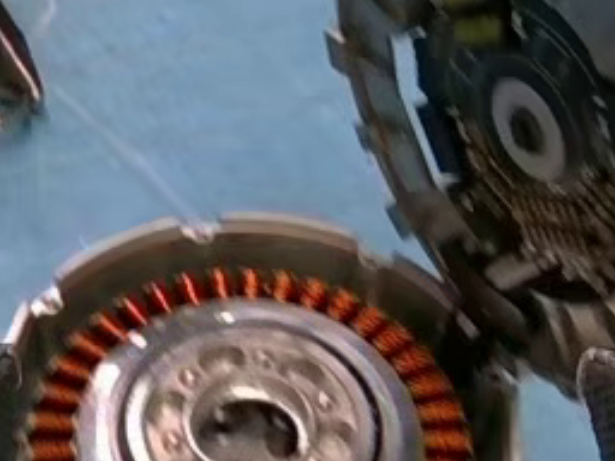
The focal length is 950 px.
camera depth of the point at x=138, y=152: 25.6 centimetres
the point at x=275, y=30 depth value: 30.5 centimetres
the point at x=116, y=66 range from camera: 28.3 centimetres
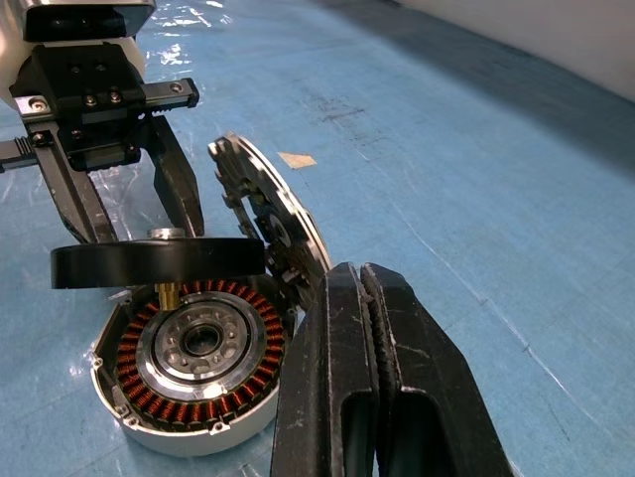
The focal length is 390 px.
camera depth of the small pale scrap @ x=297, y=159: 35.3 centimetres
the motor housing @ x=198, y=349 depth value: 18.1 centimetres
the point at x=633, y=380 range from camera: 22.6 centimetres
